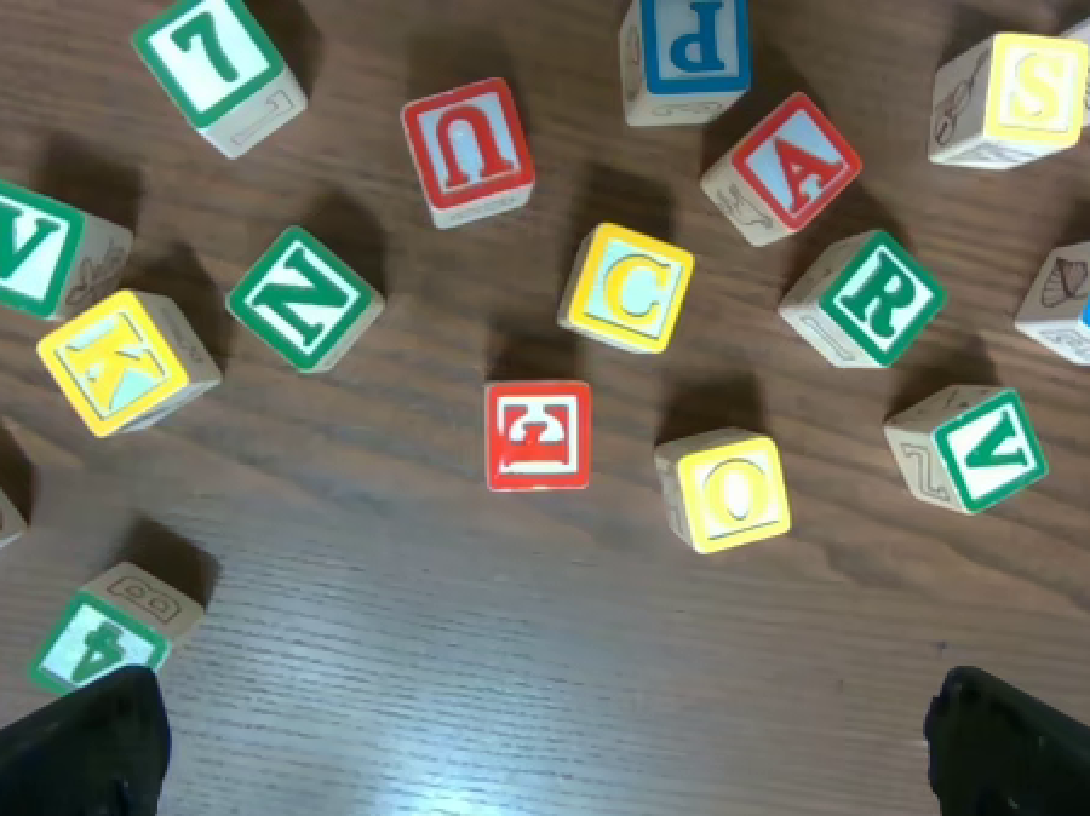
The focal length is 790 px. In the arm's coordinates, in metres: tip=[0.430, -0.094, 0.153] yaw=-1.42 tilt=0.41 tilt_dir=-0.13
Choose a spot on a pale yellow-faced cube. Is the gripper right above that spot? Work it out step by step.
Pale yellow-faced cube: at (1006, 119)
Spot straight below the gripper: (480, 509)
Error right in the image ≈ 0.150 m
Error up in the image ≈ 0.118 m
Image right, in the arm's axes = (cos(yaw), sin(yaw)) = (cos(-1.42), sin(-1.42)) = (0.150, -0.989)
Image up, in the arm's axes = (-sin(yaw), cos(yaw)) = (0.989, 0.150)
Move = error right · image right + error up · image up = 0.150 · (0.150, -0.989) + 0.118 · (0.989, 0.150) = (0.139, -0.131) m
Goal = tip + move = (0.430, -0.094) + (0.139, -0.131) = (0.569, -0.225) m
Length of the move = √(0.139² + (-0.131)²) = 0.191 m
Lined up (within 0.02 m)? 0.191 ≥ 0.02, so no
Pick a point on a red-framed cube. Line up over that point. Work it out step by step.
Red-framed cube: at (538, 410)
Spot straight below the gripper: (480, 509)
Error right in the image ≈ 0.015 m
Error up in the image ≈ 0.033 m
Image right, in the arm's axes = (cos(yaw), sin(yaw)) = (cos(-1.42), sin(-1.42)) = (0.150, -0.989)
Image up, in the arm's axes = (-sin(yaw), cos(yaw)) = (0.989, 0.150)
Move = error right · image right + error up · image up = 0.015 · (0.150, -0.989) + 0.033 · (0.989, 0.150) = (0.035, -0.010) m
Goal = tip + move = (0.430, -0.094) + (0.035, -0.010) = (0.465, -0.104) m
Length of the move = √(0.035² + (-0.010)²) = 0.036 m
Lined up before the move (within 0.02 m)? 0.036 ≥ 0.02, so no
